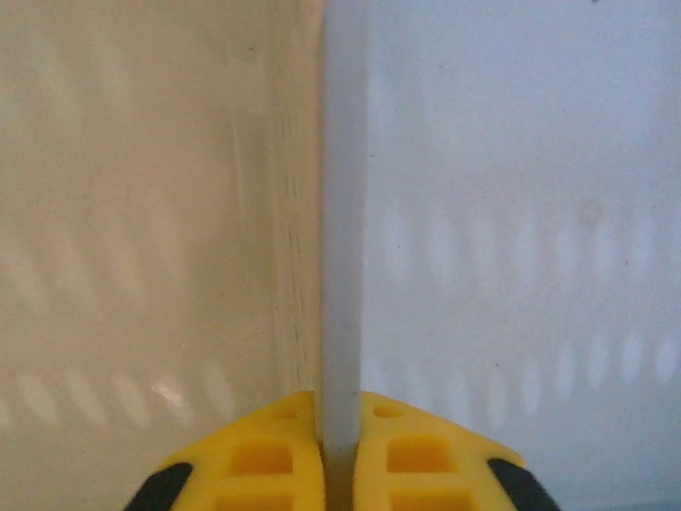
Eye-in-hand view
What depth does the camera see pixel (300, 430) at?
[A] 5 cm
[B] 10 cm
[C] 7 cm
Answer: [C]
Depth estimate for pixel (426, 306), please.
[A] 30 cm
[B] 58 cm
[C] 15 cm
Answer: [C]
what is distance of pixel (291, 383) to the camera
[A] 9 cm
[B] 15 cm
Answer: [B]
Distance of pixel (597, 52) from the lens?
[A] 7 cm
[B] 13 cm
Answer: [B]
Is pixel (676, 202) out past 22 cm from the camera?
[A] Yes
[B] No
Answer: [B]
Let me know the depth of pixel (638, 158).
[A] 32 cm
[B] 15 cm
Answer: [B]
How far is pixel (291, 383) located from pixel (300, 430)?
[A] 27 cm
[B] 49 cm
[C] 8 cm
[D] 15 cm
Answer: [C]
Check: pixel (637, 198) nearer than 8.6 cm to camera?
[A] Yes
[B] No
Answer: [B]
